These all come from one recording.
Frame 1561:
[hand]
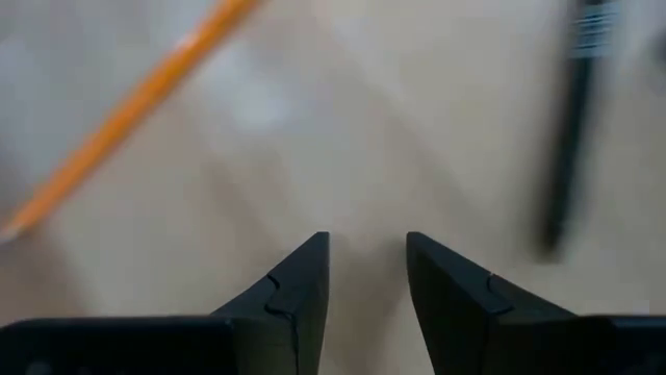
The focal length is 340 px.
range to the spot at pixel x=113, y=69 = 14 cm
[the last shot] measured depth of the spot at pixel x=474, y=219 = 11 cm
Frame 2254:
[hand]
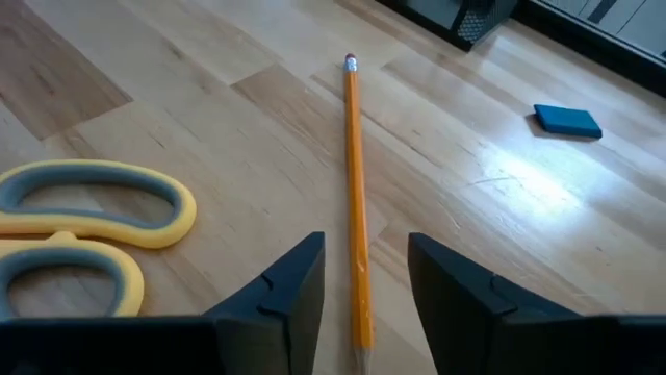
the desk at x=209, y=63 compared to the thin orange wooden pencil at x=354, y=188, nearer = the thin orange wooden pencil
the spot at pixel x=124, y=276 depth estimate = 12 cm
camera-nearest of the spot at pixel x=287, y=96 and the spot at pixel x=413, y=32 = the spot at pixel x=287, y=96
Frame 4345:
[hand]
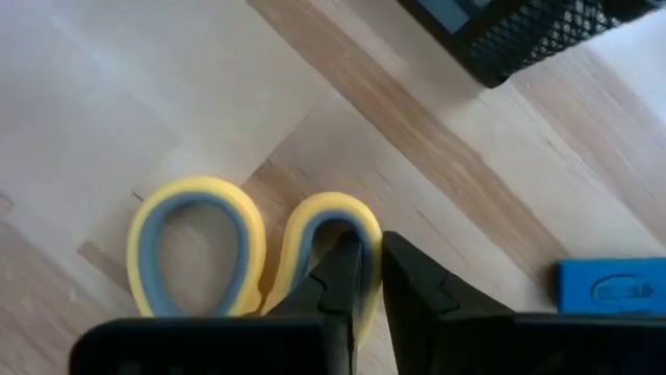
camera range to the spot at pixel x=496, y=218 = 10 cm
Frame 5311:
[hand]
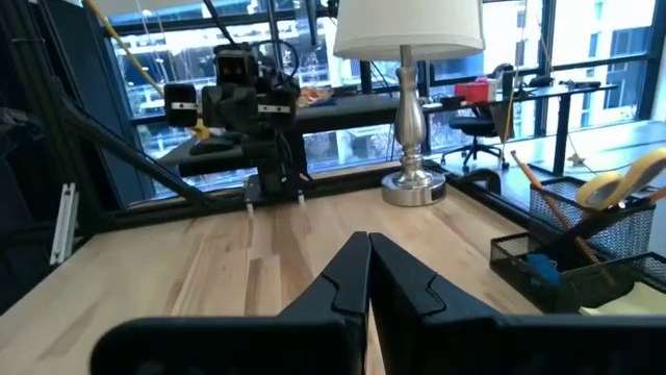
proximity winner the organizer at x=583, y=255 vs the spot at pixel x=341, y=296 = the spot at pixel x=341, y=296
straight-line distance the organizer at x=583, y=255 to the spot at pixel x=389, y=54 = 42 cm
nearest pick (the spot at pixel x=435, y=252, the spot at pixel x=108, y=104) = the spot at pixel x=435, y=252
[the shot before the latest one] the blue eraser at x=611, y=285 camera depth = 11 cm
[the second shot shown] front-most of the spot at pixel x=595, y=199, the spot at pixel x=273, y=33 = the spot at pixel x=595, y=199
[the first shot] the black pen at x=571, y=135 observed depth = 10 cm
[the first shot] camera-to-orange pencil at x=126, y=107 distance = 13 cm
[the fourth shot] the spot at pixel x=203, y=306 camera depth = 40 cm
